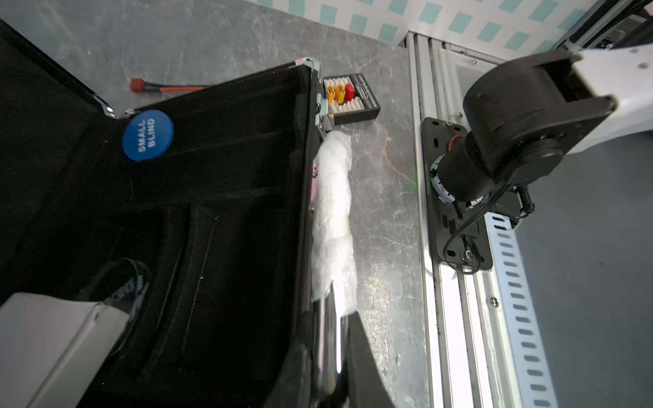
the surface at column 494, row 380 depth from viewpoint: 213 mm
the surface at column 417, row 148 distance from viewpoint: 319 mm
range to the surface at column 514, row 244: 280 mm
farther item, the surface at column 573, row 230 vs the surface at column 587, row 374: the surface at column 573, row 230
estimated depth of the surface at column 480, row 297: 243 mm
the surface at column 564, row 340 camera range: 242 mm
